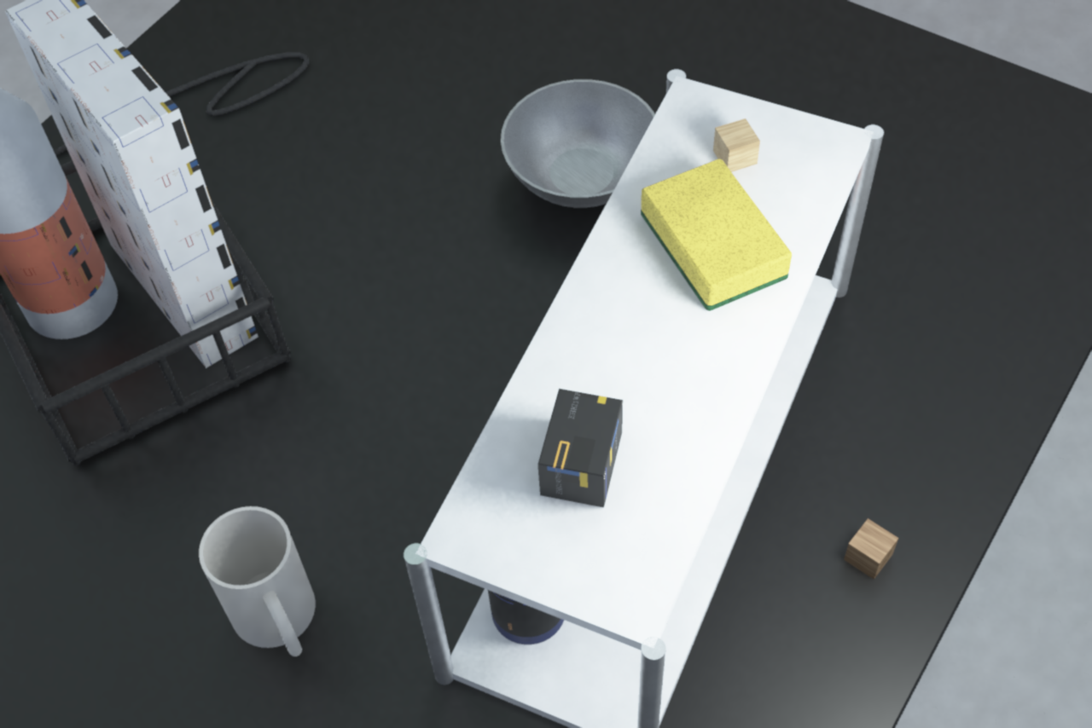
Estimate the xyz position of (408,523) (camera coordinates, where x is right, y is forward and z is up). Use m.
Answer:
(-0.118, 1.213, -0.137)

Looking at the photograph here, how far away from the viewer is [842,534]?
3.915ft

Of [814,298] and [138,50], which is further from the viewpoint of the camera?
[138,50]

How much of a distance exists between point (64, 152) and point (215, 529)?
0.567 metres

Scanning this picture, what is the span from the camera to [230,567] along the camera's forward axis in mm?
1147

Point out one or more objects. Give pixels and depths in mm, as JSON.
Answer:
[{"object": "bowl", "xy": [574, 140], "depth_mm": 1450}, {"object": "mug", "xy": [250, 560], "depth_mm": 1163}]

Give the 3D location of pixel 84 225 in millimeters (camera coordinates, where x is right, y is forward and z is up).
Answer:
(-415, 1275, 125)

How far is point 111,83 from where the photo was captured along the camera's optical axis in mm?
1098

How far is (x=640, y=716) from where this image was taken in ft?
3.289

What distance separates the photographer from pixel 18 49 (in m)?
2.715

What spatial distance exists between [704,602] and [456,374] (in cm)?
31.6

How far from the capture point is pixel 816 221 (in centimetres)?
111.0

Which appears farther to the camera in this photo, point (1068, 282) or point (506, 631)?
point (1068, 282)

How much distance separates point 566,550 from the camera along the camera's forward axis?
3.135 feet

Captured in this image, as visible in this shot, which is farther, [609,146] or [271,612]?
[609,146]

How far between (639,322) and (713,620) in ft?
0.870

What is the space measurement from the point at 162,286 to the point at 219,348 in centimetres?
7.7

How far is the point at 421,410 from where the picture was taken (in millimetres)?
1278
